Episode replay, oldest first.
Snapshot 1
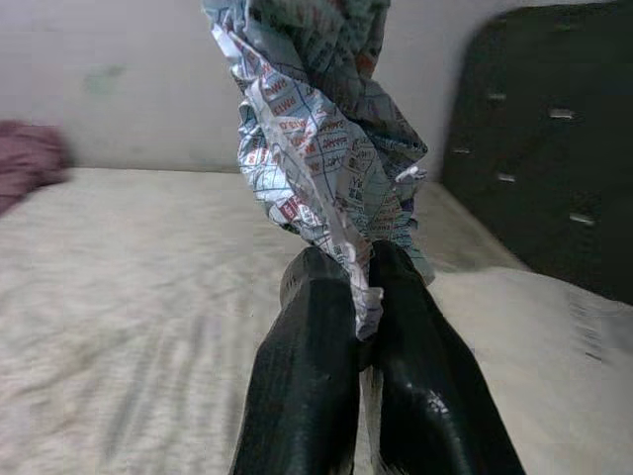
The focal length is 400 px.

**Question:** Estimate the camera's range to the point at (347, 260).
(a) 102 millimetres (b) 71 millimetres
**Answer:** (b)

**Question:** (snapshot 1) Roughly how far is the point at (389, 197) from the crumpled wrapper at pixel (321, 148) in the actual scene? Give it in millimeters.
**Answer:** 31 millimetres.

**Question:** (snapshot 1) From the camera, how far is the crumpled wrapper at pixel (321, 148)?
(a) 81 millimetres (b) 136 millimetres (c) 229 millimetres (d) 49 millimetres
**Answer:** (a)

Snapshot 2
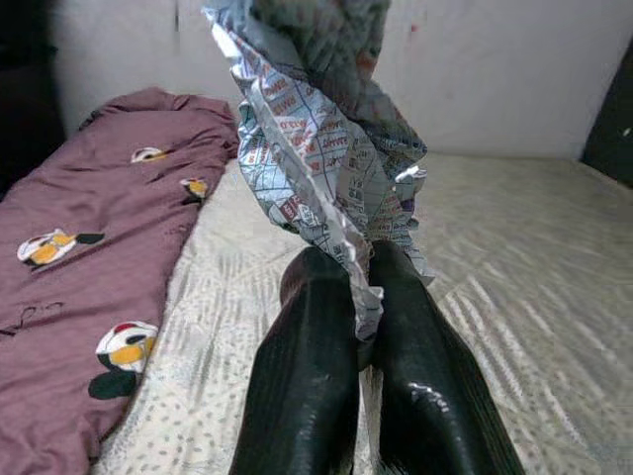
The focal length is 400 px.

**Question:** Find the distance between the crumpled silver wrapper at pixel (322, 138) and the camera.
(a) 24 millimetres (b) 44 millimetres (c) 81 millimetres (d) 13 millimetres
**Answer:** (c)

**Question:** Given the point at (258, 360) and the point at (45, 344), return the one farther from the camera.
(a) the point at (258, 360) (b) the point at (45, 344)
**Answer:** (b)

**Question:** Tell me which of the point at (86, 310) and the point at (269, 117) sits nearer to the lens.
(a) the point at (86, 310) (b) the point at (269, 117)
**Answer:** (b)

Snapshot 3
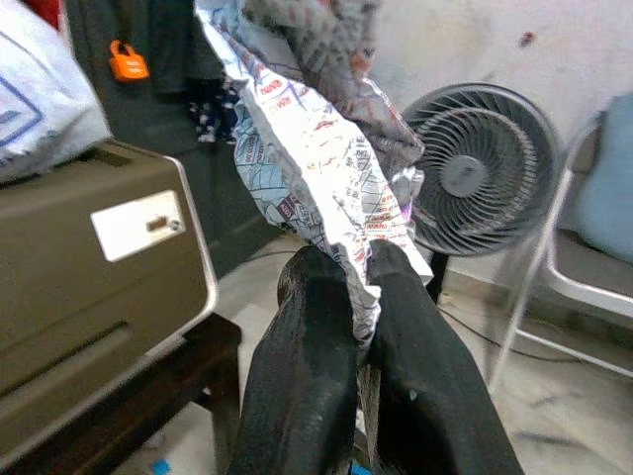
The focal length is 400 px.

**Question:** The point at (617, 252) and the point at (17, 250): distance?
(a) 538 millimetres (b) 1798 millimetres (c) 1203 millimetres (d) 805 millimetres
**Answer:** (c)

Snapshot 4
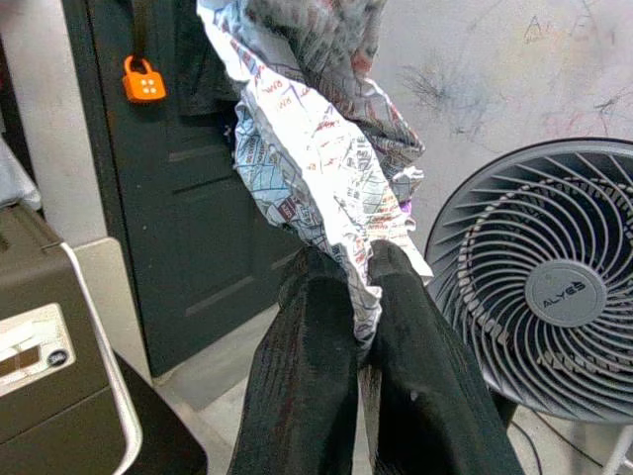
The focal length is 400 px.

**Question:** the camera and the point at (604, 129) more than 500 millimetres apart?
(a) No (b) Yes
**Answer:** (b)

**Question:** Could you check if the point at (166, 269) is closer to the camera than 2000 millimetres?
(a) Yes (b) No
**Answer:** (a)

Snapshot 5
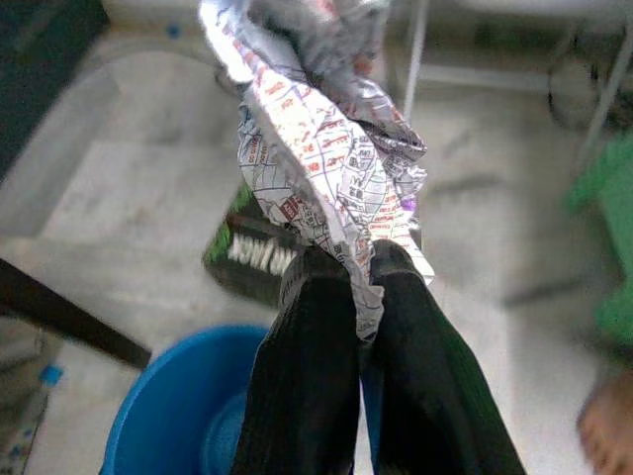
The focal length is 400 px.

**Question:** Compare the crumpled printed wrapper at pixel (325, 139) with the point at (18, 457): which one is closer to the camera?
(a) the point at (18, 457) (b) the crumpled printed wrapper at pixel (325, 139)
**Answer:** (b)

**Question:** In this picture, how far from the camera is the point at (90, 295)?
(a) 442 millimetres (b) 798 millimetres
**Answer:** (b)

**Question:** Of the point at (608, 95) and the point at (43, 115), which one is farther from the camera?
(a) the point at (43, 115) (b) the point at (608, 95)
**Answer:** (a)

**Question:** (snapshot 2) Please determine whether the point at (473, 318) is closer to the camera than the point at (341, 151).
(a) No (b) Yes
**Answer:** (a)

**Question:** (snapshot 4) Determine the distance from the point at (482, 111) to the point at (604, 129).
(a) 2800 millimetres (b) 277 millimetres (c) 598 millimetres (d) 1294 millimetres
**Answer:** (b)

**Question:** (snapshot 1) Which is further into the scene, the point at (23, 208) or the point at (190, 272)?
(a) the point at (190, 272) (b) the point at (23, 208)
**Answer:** (b)

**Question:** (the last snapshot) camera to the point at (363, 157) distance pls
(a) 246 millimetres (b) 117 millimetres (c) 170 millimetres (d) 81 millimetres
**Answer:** (d)

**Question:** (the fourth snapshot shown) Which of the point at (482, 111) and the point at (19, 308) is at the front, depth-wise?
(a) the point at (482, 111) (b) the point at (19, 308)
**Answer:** (b)

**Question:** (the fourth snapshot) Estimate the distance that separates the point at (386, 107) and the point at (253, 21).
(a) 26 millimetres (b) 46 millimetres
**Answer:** (b)

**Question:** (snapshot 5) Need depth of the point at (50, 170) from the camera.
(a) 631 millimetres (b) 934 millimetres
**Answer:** (b)

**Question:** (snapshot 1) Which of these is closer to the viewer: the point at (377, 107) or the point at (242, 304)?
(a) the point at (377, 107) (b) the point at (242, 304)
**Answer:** (a)

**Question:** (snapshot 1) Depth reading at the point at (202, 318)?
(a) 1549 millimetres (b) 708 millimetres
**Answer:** (b)

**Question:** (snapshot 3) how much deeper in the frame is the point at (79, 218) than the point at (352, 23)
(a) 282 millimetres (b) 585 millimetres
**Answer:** (a)

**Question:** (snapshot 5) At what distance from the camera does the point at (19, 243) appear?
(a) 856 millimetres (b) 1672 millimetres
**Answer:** (a)

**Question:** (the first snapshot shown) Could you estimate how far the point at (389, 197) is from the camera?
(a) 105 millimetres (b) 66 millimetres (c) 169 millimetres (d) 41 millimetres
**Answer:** (a)

